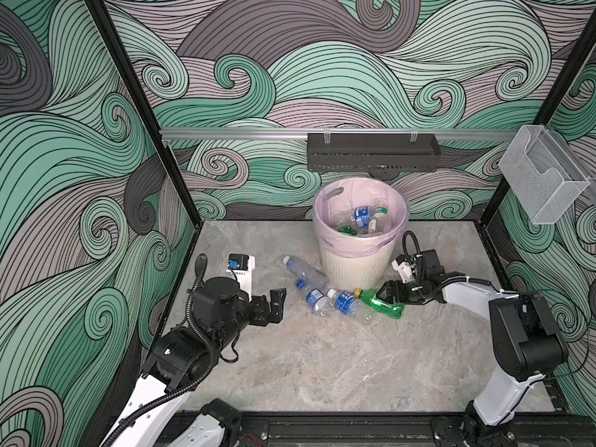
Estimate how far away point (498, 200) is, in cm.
115.9
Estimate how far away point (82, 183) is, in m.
0.698
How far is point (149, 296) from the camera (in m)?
0.958
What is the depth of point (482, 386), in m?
0.827
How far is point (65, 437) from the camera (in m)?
0.650
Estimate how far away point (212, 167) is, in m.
1.089
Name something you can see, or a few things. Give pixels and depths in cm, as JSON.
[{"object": "clear bottle white cap", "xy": [303, 271], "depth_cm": 102.5}, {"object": "black base rail", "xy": [254, 432], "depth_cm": 76.0}]
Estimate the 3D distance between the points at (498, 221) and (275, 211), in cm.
87.9
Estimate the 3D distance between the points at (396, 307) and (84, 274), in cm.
81.8
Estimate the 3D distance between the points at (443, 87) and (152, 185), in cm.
94.2
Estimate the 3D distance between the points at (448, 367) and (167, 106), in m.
1.136
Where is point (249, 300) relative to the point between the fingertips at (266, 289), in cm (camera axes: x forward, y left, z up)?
-10.4, 1.2, -0.6
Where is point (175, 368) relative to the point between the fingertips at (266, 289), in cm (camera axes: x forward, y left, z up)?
-26.2, 7.8, -7.6
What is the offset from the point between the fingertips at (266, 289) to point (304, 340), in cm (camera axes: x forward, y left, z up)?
21.9, -6.9, -18.5
